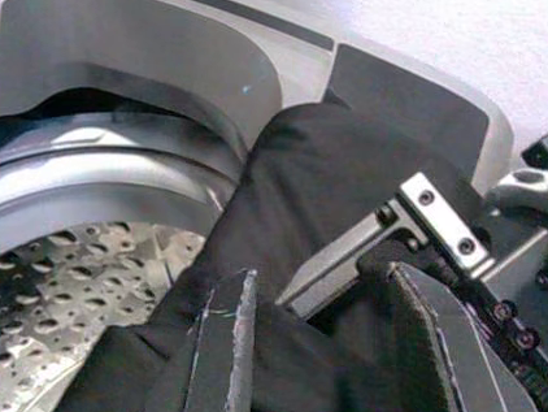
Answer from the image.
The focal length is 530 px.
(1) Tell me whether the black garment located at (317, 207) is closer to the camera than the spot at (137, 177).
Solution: Yes.
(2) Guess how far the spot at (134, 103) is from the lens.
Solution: 45.7 centimeters or so.
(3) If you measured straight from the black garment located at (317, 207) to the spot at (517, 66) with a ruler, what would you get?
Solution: I'd say 53.6 centimeters.
